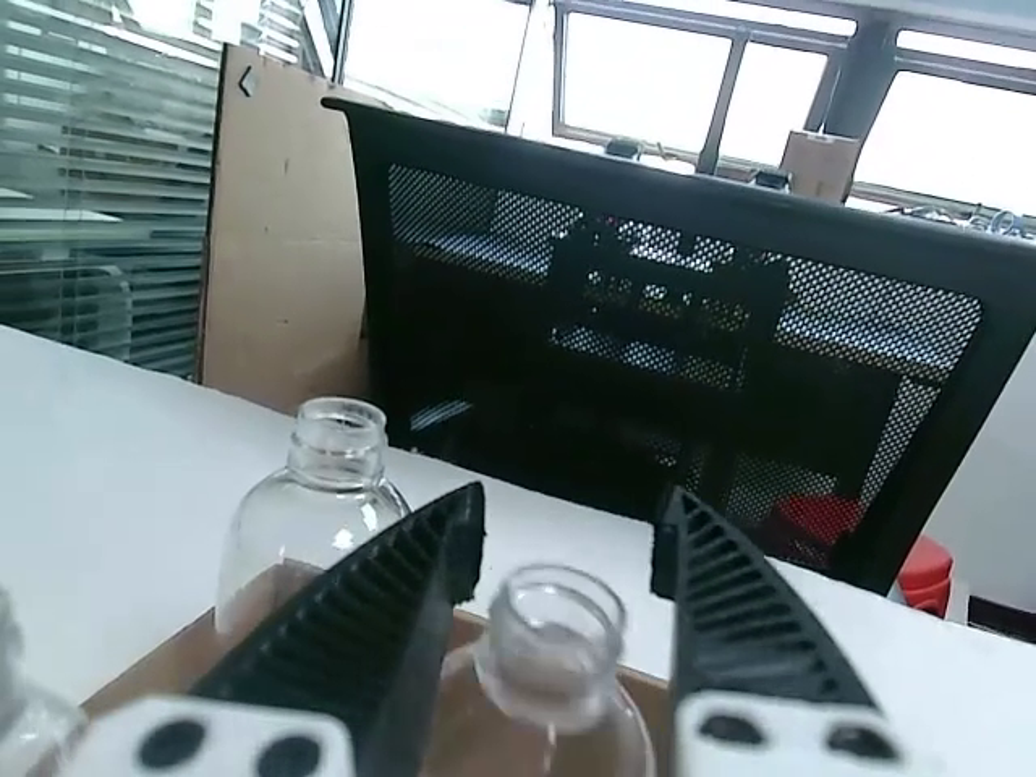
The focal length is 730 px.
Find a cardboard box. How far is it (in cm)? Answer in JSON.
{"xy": [818, 161], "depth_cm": 190.2}
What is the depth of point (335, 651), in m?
0.090
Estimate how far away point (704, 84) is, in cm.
208.9
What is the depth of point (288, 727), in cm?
7.3
